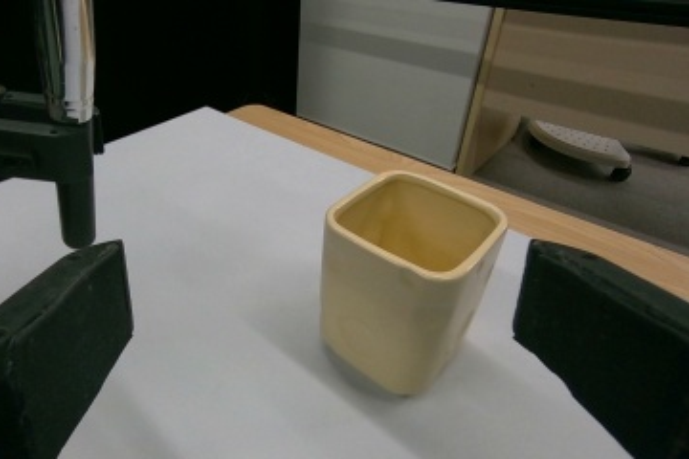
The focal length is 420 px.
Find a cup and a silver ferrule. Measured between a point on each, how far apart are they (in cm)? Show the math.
Cup: at (412, 234), depth ≈ 28.1 cm
Silver ferrule: at (66, 33), depth ≈ 14.3 cm
Gap in the image plane ≈ 17.6 cm
Depth gap = 28.1 - 14.3 = 13.8 cm
Straight-line distance = sqrt(gap in the image plane^2 + depth gap^2) = sqrt(17.6^2 + 13.8^2) = 22.4 cm
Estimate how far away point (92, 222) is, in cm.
20.4
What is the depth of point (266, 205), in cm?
43.2
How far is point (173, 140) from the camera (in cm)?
55.6
